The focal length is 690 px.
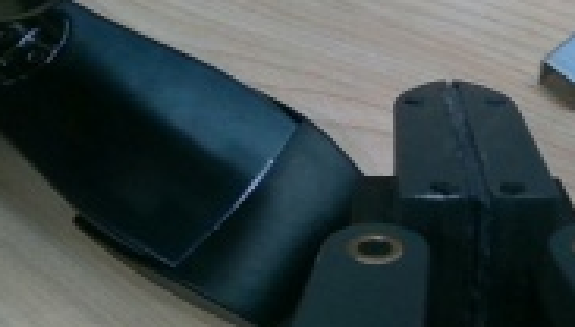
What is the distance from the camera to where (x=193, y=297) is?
0.505 ft

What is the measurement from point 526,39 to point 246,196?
0.282 ft

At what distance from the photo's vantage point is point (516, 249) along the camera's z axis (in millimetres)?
61

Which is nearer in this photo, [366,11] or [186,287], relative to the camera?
[186,287]

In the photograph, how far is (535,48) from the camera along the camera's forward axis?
0.174 metres

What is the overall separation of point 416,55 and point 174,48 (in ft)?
0.213

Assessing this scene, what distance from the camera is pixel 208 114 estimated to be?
6.66 inches

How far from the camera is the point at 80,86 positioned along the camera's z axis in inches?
7.26

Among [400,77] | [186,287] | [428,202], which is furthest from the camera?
[400,77]

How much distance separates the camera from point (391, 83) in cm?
18.0

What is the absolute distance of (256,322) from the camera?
0.480 ft

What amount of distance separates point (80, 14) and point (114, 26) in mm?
13

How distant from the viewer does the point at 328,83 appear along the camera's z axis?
7.27 inches

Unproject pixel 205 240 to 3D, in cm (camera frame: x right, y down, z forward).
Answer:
(-1.7, 1.6, 15.2)

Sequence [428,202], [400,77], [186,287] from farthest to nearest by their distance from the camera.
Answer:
[400,77]
[186,287]
[428,202]

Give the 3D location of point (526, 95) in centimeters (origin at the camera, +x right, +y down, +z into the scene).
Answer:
(6.1, -1.7, 16.7)

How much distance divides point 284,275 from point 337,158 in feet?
0.093

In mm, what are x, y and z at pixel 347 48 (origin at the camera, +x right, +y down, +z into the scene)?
(17, -32, 189)

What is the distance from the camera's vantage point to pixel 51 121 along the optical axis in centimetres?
18.1

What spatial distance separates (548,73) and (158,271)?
0.102 m

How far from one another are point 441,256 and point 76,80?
144mm

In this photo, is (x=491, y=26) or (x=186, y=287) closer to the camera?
(x=186, y=287)
